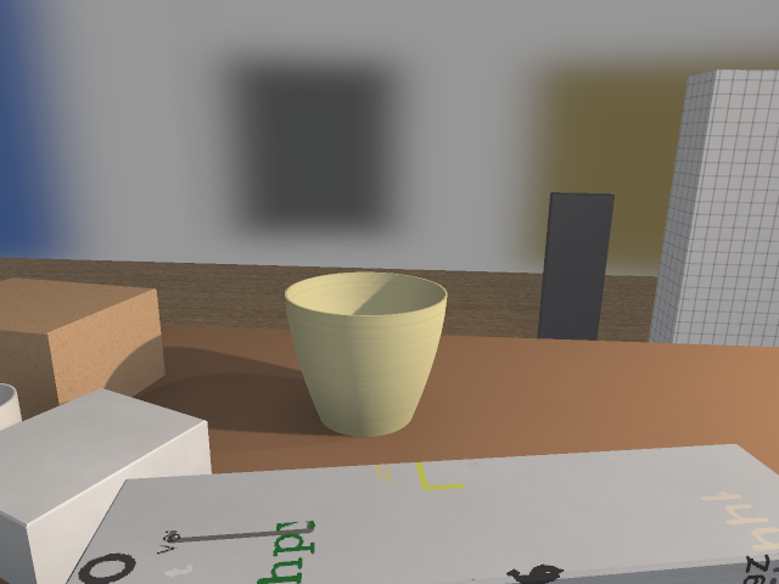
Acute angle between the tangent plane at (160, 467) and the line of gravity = 0 deg
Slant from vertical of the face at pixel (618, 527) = 90 deg
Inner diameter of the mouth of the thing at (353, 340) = 0.097 m
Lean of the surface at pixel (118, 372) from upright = 0 deg
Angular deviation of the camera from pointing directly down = 74 deg
